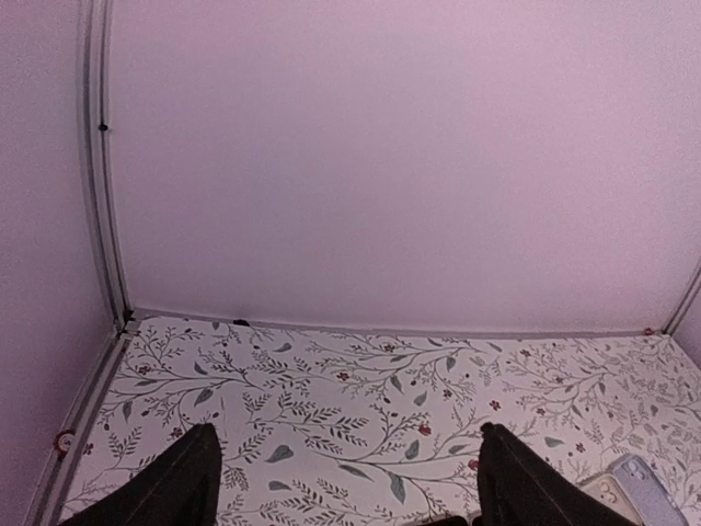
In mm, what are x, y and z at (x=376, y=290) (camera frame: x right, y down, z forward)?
(43, 48, 546)

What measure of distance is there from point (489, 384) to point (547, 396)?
0.098m

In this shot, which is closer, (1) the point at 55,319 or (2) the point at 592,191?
(1) the point at 55,319

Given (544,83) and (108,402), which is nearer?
(108,402)

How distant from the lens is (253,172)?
1.457 feet

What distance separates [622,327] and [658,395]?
20.8 cm

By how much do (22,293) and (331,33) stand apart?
1.448ft

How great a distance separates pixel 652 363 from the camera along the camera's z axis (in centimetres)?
56.4

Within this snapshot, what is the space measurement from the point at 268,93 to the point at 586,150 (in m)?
0.451

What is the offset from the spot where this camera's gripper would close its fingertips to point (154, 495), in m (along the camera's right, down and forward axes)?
(-0.039, -0.004, -0.036)

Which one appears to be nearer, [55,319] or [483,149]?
[55,319]

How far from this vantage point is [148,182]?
43.3 centimetres

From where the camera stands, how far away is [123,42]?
0.340 meters

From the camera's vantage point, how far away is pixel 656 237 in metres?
0.555

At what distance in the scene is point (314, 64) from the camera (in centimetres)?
38.6

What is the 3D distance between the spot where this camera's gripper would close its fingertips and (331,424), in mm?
341

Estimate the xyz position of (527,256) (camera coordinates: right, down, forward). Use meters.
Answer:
(0.284, -0.001, 0.543)

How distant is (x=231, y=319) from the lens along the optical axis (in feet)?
1.777

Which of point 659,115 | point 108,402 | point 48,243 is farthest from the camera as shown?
point 659,115

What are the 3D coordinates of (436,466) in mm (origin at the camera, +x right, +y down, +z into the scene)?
(101, 235, 369)

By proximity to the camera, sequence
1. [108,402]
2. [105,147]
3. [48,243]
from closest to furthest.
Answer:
[48,243]
[108,402]
[105,147]

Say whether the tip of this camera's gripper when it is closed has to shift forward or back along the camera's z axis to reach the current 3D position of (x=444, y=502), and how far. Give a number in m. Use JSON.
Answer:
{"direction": "forward", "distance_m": 0.235}

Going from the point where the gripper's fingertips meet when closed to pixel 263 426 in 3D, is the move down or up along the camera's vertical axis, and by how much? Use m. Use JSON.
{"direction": "down", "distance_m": 0.138}

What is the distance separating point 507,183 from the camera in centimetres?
48.0

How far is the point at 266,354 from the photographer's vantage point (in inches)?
19.06

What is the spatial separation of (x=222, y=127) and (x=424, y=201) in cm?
27.3

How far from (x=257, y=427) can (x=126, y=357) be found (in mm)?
205
